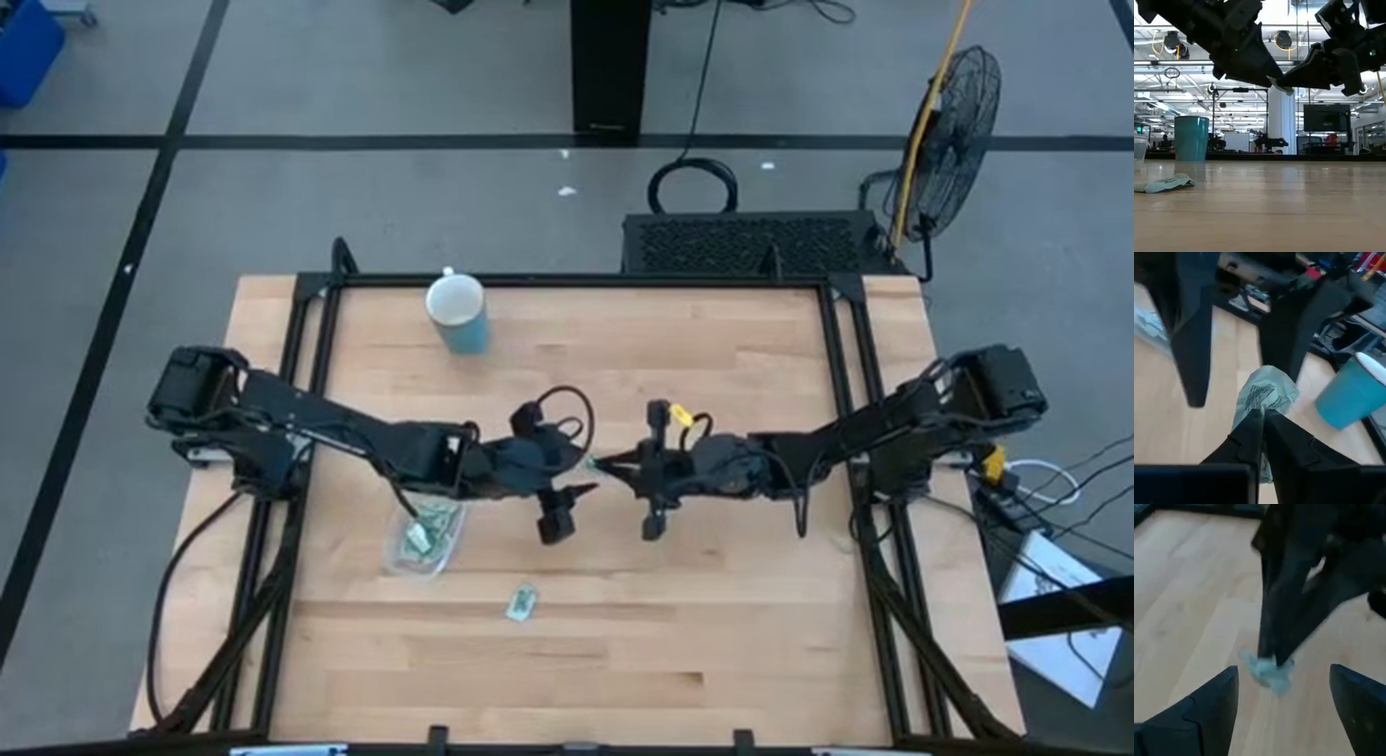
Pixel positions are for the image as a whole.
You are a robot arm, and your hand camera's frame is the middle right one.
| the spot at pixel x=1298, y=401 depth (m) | 0.421 |
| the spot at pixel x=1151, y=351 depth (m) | 0.303 |
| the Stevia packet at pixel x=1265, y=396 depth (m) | 0.117 |
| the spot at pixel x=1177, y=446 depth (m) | 0.228 |
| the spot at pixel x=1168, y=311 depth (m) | 0.117 |
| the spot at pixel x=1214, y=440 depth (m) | 0.259 |
